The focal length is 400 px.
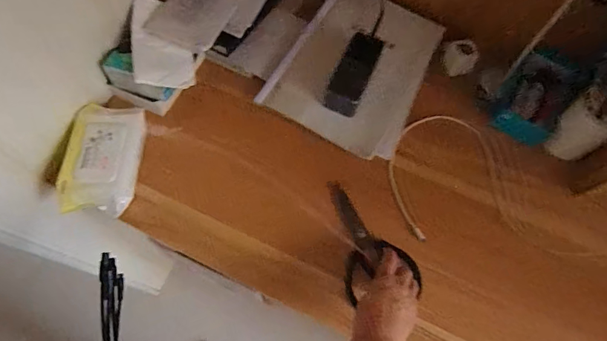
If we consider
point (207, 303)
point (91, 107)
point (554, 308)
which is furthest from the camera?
point (207, 303)

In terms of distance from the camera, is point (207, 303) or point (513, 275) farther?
point (207, 303)

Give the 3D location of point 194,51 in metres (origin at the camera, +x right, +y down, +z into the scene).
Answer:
(-0.174, -0.190, 0.643)

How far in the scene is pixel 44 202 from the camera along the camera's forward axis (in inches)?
25.59

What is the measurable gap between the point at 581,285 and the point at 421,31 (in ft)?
1.591

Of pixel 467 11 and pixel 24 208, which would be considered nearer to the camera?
pixel 24 208

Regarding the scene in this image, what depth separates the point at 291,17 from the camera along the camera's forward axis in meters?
0.744

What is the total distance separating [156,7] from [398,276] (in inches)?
22.21

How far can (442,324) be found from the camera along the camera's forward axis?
0.563 m

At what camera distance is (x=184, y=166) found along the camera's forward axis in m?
0.666

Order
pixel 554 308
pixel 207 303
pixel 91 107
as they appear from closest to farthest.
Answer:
pixel 554 308 < pixel 91 107 < pixel 207 303

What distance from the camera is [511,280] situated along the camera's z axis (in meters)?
0.595

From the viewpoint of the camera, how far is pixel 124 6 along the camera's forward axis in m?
0.629

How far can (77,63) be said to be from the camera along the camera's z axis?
57.5cm

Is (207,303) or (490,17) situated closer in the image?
(490,17)

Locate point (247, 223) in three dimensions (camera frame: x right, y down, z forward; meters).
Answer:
(-0.087, 0.082, 0.626)

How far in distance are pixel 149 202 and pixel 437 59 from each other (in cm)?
56.8

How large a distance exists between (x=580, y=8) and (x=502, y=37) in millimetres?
113

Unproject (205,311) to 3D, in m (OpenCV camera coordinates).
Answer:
(-0.318, 0.457, 1.306)

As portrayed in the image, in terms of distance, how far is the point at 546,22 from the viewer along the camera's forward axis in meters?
0.651

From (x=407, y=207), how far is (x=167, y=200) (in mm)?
375

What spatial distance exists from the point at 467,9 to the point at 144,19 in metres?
0.547

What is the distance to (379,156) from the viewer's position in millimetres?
661
